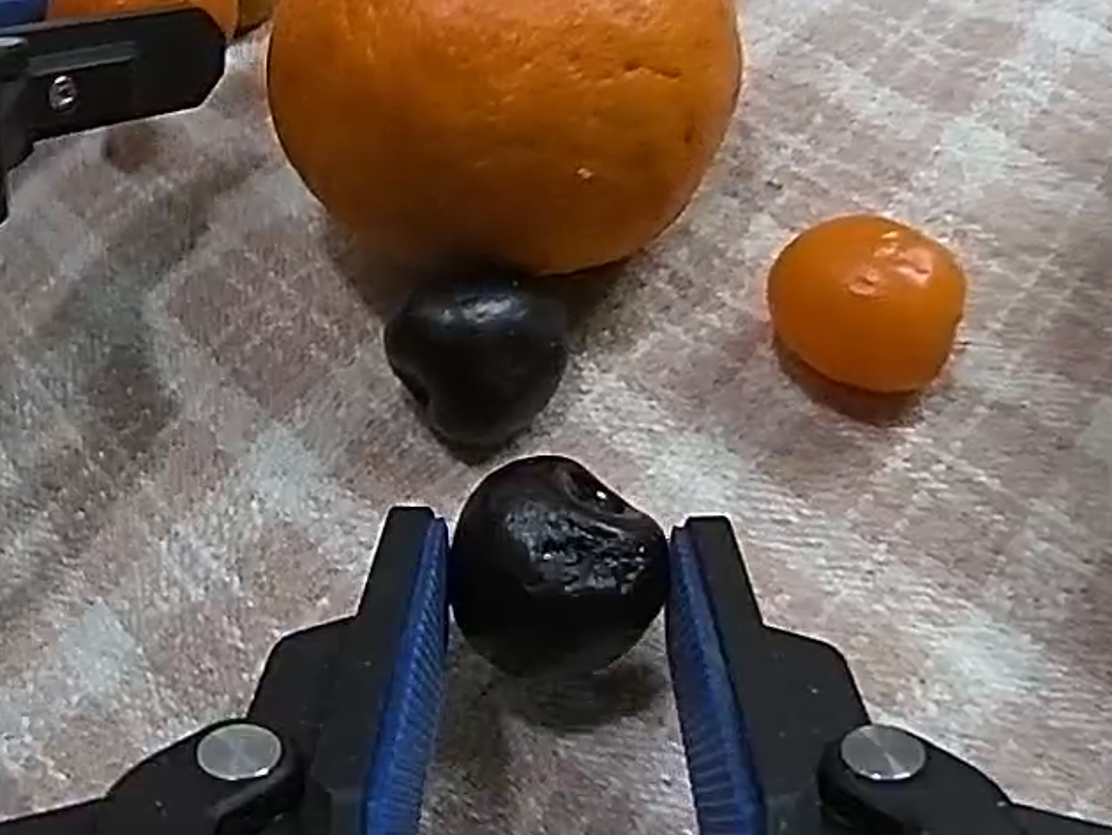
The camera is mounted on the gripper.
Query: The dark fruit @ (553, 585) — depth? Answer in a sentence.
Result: The range from the camera to the dark fruit @ (553, 585) is 11.8 centimeters.
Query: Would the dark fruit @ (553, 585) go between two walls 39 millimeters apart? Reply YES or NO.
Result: YES
